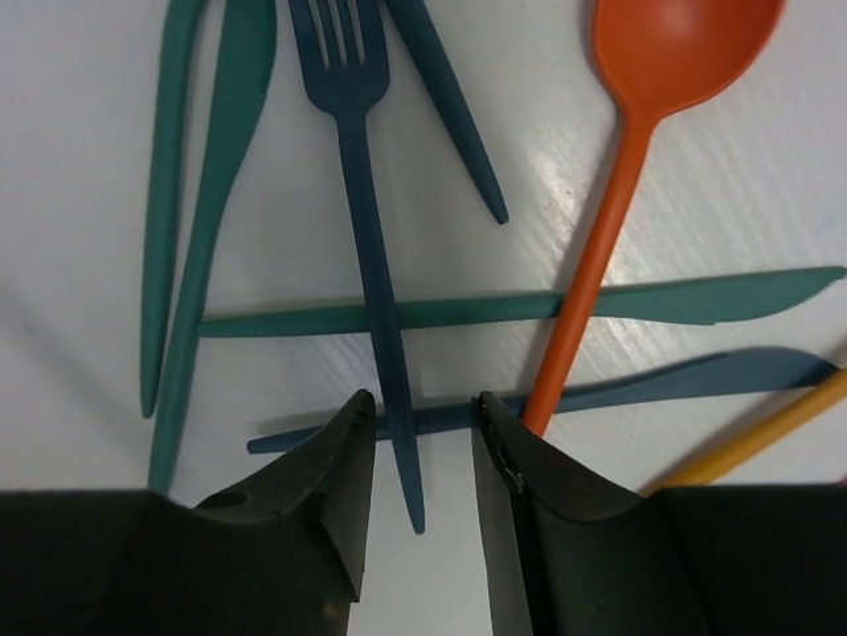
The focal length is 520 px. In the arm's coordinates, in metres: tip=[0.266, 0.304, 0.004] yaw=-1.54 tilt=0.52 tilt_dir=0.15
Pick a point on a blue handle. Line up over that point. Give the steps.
Blue handle: pixel (380, 308)
Where the gripper would land: (427, 376)
Error right in the picture ≈ -0.013 m
Error up in the picture ≈ 0.023 m
Picture right, in the arm's axes = (cos(yaw), sin(yaw)) = (cos(-1.54), sin(-1.54)) = (0.031, -1.000)
Picture up, in the arm's axes = (-sin(yaw), cos(yaw)) = (1.000, 0.031)
Move = error right × picture right + error up × picture up = -0.013 × (0.031, -1.000) + 0.023 × (1.000, 0.031) = (0.023, 0.014) m
New position = tip + move = (0.266, 0.304) + (0.023, 0.014) = (0.289, 0.318) m
Distance to move = √(0.023² + 0.014²) = 0.027 m
Lined up already (within 0.02 m)? 0.027 ≥ 0.02, so no
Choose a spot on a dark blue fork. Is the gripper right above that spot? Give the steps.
Dark blue fork: pixel (342, 56)
Where the gripper would land: (427, 376)
Error right in the picture ≈ -0.021 m
Error up in the picture ≈ 0.092 m
Picture right, in the arm's axes = (cos(yaw), sin(yaw)) = (cos(-1.54), sin(-1.54)) = (0.031, -1.000)
Picture up, in the arm's axes = (-sin(yaw), cos(yaw)) = (1.000, 0.031)
Move = error right × picture right + error up × picture up = -0.021 × (0.031, -1.000) + 0.092 × (1.000, 0.031) = (0.091, 0.024) m
New position = tip + move = (0.266, 0.304) + (0.091, 0.024) = (0.357, 0.328) m
Distance to move = √(0.091² + 0.024²) = 0.094 m
Lined up (within 0.02 m)? 0.094 ≥ 0.02, so no
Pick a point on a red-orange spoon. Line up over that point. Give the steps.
Red-orange spoon: pixel (668, 53)
Where the gripper would land: (427, 376)
Error right in the picture ≈ 0.060 m
Error up in the picture ≈ 0.091 m
Picture right, in the arm's axes = (cos(yaw), sin(yaw)) = (cos(-1.54), sin(-1.54)) = (0.031, -1.000)
Picture up, in the arm's axes = (-sin(yaw), cos(yaw)) = (1.000, 0.031)
Move = error right × picture right + error up × picture up = 0.060 × (0.031, -1.000) + 0.091 × (1.000, 0.031) = (0.093, -0.057) m
New position = tip + move = (0.266, 0.304) + (0.093, -0.057) = (0.359, 0.247) m
Distance to move = √(0.093² + (-0.057)²) = 0.109 m
Lined up already (within 0.02 m)? 0.109 ≥ 0.02, so no
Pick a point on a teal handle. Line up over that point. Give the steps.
Teal handle: pixel (168, 198)
Where the gripper would land: (427, 376)
Error right in the picture ≈ -0.074 m
Error up in the picture ≈ 0.055 m
Picture right, in the arm's axes = (cos(yaw), sin(yaw)) = (cos(-1.54), sin(-1.54)) = (0.031, -1.000)
Picture up, in the arm's axes = (-sin(yaw), cos(yaw)) = (1.000, 0.031)
Move = error right × picture right + error up × picture up = -0.074 × (0.031, -1.000) + 0.055 × (1.000, 0.031) = (0.053, 0.076) m
New position = tip + move = (0.266, 0.304) + (0.053, 0.076) = (0.319, 0.380) m
Distance to move = √(0.053² + 0.076²) = 0.093 m
Lined up already (within 0.02 m)? 0.093 ≥ 0.02, so no
